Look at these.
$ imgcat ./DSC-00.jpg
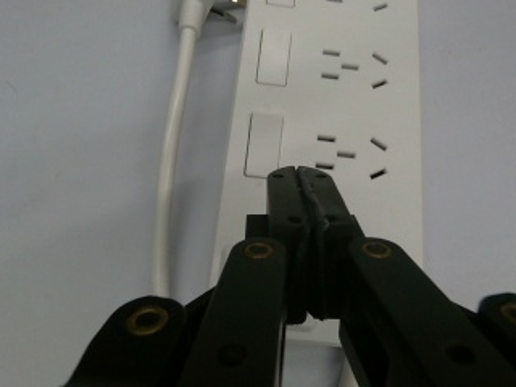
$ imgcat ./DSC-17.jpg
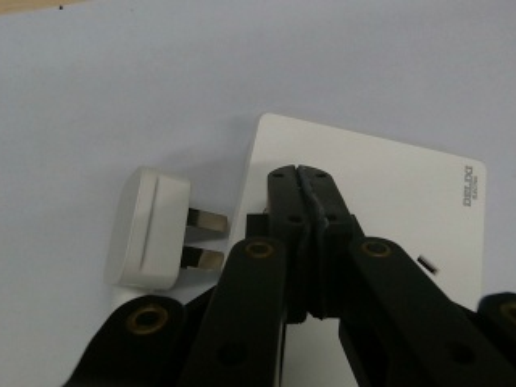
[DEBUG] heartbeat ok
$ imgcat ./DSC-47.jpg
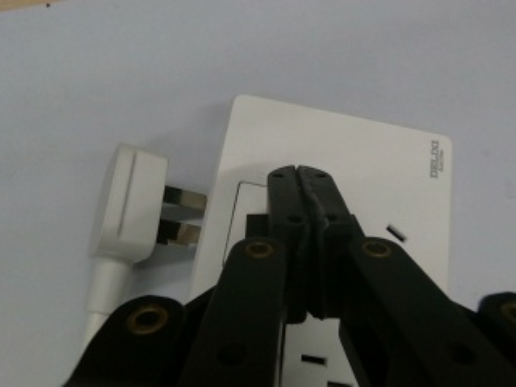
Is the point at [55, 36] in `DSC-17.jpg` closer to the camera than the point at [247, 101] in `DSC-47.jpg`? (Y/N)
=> N.
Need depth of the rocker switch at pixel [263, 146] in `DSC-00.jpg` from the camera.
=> Approximately 151mm.
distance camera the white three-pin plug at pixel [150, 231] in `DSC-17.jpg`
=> Approximately 101mm.
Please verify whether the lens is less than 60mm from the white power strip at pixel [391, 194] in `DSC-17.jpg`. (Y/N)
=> N.
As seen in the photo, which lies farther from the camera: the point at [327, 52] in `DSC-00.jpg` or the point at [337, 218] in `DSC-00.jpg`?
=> The point at [327, 52] in `DSC-00.jpg`.
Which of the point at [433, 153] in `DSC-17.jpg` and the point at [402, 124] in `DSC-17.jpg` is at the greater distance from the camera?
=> The point at [402, 124] in `DSC-17.jpg`.
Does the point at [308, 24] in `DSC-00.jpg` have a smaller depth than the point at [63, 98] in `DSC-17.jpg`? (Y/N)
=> N.
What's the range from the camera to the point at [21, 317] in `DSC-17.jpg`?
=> Approximately 125mm.
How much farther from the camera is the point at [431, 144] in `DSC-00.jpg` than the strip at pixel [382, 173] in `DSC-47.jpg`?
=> 55mm.
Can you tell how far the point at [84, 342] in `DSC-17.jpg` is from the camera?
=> Approximately 125mm.
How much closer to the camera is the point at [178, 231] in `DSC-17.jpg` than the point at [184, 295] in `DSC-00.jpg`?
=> 51mm.
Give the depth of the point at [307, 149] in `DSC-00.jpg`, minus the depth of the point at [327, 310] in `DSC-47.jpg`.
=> 71mm.
